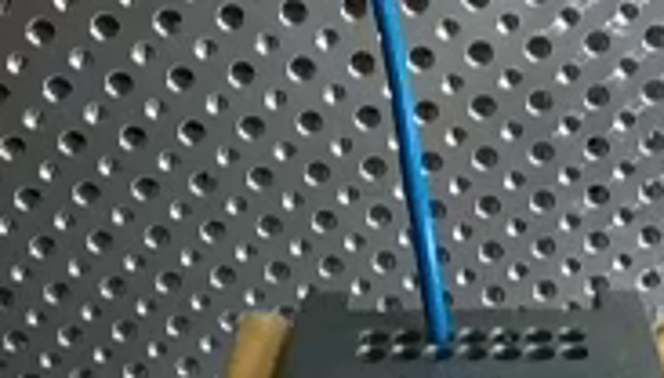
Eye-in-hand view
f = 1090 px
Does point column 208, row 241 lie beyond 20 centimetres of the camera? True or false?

true

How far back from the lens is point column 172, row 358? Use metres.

0.430 metres

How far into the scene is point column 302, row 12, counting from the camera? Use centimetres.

36.7 centimetres

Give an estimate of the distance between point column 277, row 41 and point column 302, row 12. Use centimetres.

1.3 centimetres

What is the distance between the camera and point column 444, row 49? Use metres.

0.366 metres

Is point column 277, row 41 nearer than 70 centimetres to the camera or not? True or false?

true

